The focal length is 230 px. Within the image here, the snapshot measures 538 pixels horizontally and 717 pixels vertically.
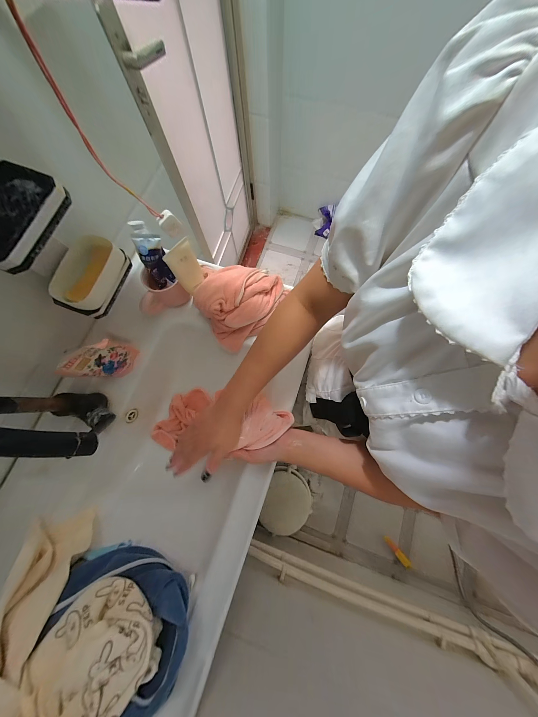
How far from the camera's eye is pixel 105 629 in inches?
11.27

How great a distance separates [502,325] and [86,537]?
66.4cm

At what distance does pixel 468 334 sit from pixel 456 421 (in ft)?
0.285

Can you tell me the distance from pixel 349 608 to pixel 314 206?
1.781 metres

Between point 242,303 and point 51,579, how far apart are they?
537 mm

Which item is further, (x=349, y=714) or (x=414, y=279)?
(x=349, y=714)

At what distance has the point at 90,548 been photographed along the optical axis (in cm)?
41.9

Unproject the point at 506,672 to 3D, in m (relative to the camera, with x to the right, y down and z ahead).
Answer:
(0.660, 0.875, 0.637)

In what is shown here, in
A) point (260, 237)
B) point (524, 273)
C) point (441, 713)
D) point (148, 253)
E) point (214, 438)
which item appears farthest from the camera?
point (260, 237)

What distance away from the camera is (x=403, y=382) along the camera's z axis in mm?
205

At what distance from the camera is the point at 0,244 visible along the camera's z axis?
264 mm

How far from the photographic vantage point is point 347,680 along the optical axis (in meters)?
0.532

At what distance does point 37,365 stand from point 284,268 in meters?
1.230

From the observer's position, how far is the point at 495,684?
0.607 m

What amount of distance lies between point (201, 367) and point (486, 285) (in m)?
0.563

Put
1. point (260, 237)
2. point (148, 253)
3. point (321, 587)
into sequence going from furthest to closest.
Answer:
point (260, 237) → point (321, 587) → point (148, 253)

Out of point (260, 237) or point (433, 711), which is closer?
point (433, 711)

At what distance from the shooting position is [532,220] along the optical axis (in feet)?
0.393

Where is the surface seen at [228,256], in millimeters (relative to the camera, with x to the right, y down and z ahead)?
(-223, -569, 1270)

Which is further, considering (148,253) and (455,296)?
(148,253)

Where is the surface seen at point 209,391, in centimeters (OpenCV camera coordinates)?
(-16.2, 8.9, 62.7)

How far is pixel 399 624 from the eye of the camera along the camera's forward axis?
70.2 cm

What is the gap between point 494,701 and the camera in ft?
1.853
